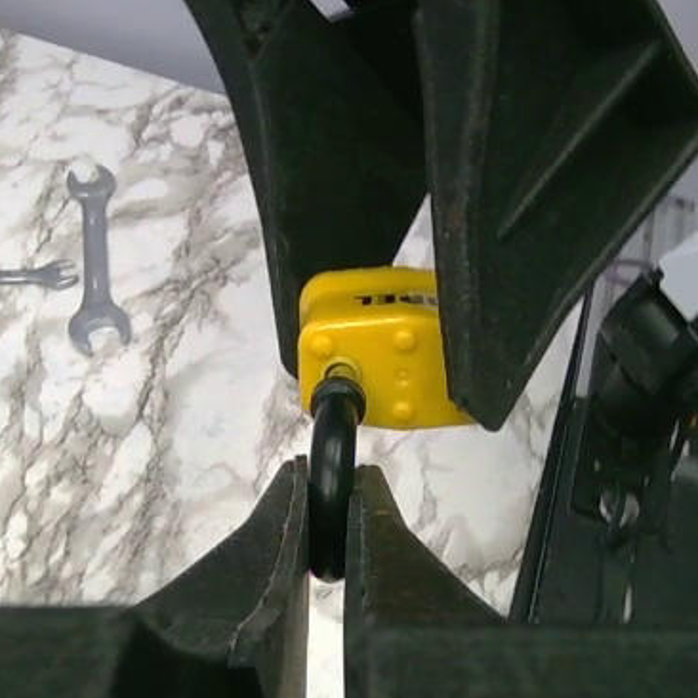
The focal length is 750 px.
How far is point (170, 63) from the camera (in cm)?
84.5
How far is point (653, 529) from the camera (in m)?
0.556
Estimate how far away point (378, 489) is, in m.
0.128
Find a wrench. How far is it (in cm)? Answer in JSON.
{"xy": [98, 313], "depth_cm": 61.8}
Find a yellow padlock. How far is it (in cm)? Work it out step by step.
Position in the image: (369, 321)
Edge pixels: (374, 270), (387, 426)
Apparent span = √((387 - 374)² + (426 - 270)²) = 157 px
Actual span ≈ 3.5 cm
Depth = focal length × actual span / apparent span = 750 × 3.5 / 157 = 16.7 cm
